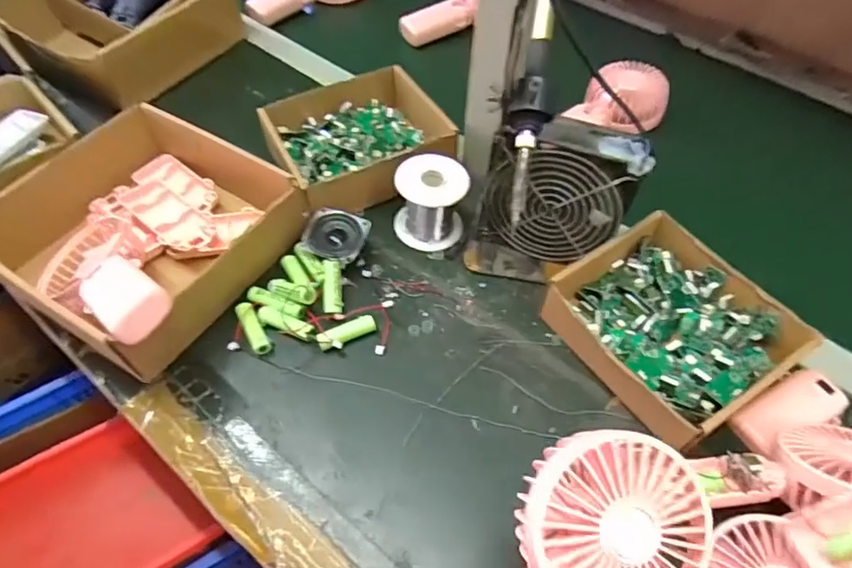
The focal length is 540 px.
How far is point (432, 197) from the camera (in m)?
0.483
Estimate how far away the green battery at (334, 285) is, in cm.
48.4
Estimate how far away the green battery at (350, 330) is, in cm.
46.8
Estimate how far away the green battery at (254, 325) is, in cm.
47.1
